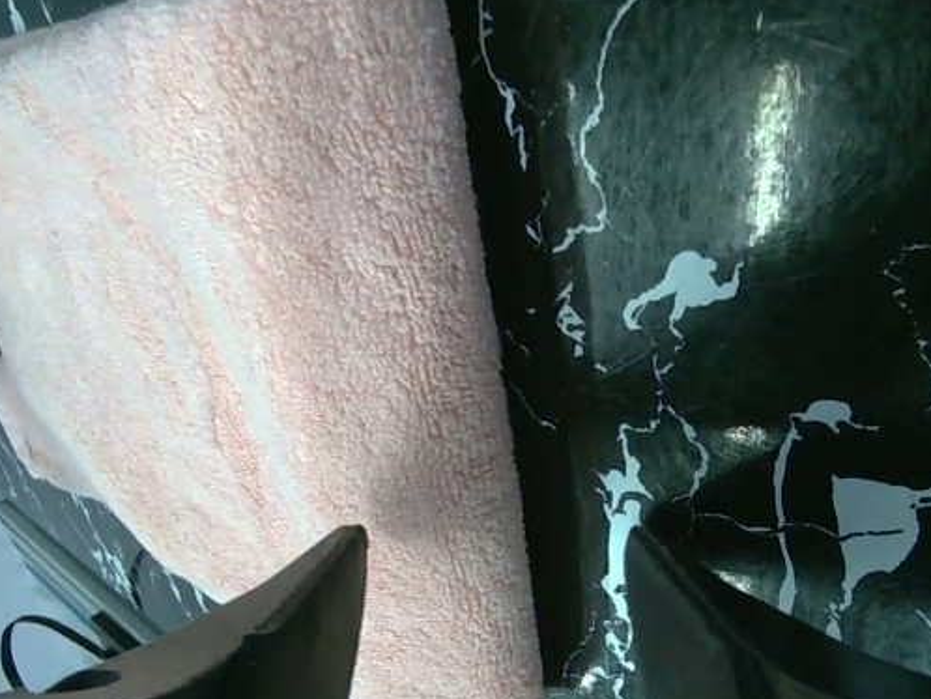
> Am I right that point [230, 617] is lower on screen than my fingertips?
Yes
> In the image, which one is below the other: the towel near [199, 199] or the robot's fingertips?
The robot's fingertips
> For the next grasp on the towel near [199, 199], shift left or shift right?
Left
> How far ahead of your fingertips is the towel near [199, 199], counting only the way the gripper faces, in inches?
~1.7 in
